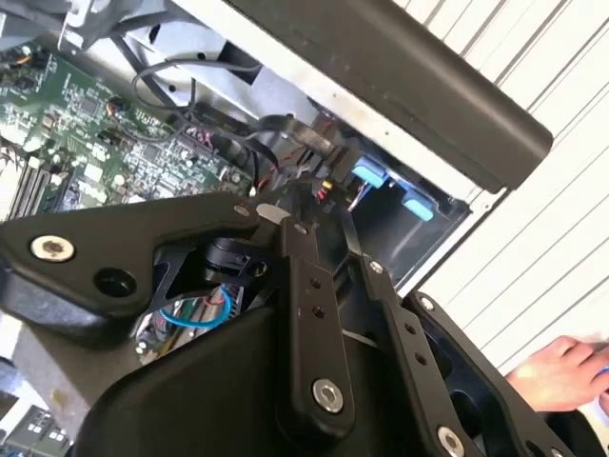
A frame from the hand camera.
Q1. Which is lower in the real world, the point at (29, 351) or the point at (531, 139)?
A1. point at (531, 139)

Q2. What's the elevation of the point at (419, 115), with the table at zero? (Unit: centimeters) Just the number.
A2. 15.9

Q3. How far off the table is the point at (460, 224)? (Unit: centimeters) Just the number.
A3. 15.8

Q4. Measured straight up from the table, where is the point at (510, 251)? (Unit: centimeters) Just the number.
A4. 0.0

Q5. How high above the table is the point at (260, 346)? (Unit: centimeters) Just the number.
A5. 26.8

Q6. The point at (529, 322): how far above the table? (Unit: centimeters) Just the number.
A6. 0.0

